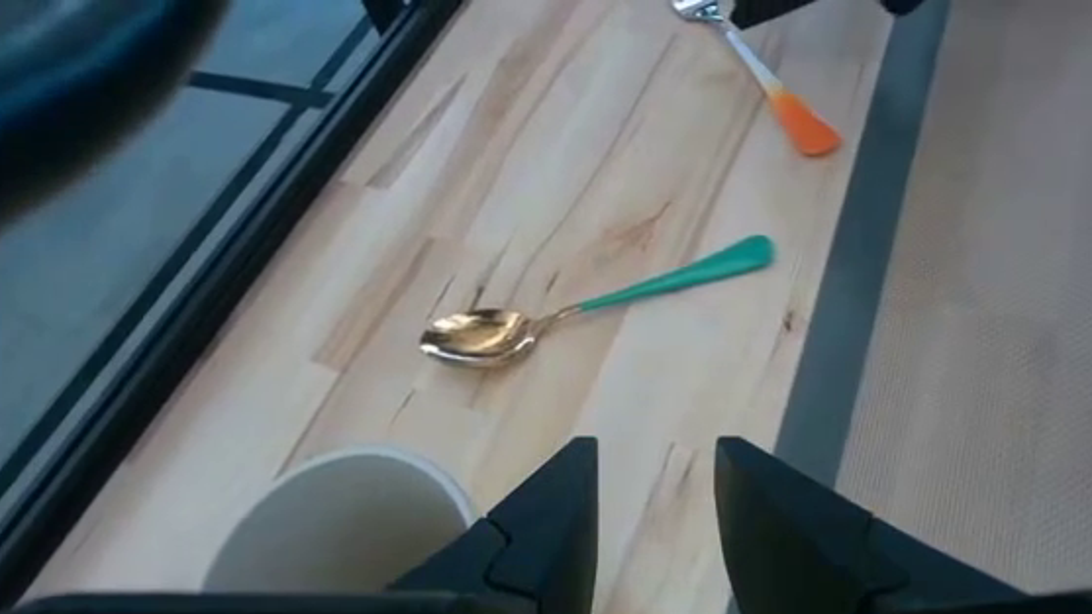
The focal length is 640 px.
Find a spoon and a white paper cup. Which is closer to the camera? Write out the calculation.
Spoon: at (487, 336), depth ≈ 31.0 cm
White paper cup: at (355, 518), depth ≈ 18.7 cm
Comparison: 18.7 < 31.0
Closer: white paper cup
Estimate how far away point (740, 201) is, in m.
0.321
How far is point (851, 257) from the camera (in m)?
0.291
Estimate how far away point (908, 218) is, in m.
0.293
